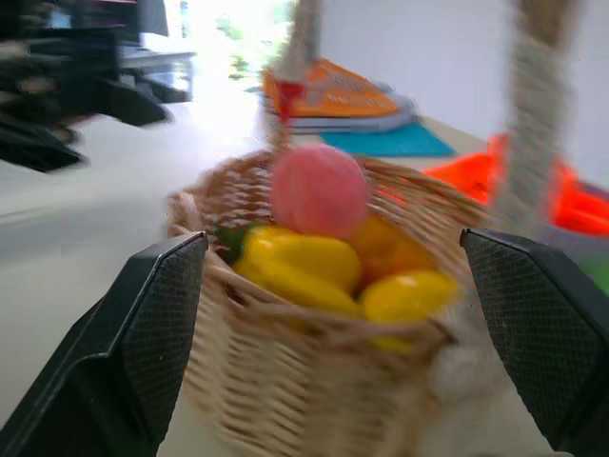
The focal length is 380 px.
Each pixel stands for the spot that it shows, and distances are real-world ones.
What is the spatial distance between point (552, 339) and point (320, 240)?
0.530 ft

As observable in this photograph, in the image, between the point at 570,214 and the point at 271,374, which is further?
the point at 570,214

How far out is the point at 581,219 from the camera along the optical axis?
12.10 inches

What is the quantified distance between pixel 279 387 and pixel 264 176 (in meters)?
0.160

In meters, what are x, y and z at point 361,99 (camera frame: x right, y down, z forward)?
(0.109, -0.229, 0.668)

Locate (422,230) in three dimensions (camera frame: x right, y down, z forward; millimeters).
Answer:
(92, 2, 282)

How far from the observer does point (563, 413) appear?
6.3 centimetres

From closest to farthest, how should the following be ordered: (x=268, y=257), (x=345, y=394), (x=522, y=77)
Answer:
(x=522, y=77) → (x=345, y=394) → (x=268, y=257)

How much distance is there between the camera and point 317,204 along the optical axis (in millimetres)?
233

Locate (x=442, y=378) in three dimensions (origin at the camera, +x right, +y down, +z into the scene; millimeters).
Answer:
(48, 51, 125)

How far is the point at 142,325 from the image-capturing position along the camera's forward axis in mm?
63

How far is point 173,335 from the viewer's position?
0.244ft

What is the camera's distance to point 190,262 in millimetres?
88

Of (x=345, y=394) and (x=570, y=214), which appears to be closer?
(x=345, y=394)

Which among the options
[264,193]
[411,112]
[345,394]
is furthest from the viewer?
[411,112]

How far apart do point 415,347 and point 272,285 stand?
8.4 cm

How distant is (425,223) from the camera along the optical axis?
28.0cm

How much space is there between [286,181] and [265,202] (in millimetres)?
44

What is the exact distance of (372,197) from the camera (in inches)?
11.70

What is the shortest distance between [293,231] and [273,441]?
11.5cm

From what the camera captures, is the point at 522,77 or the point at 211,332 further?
the point at 211,332

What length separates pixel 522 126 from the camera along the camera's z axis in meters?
0.102

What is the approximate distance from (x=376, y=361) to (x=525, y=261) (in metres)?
0.070
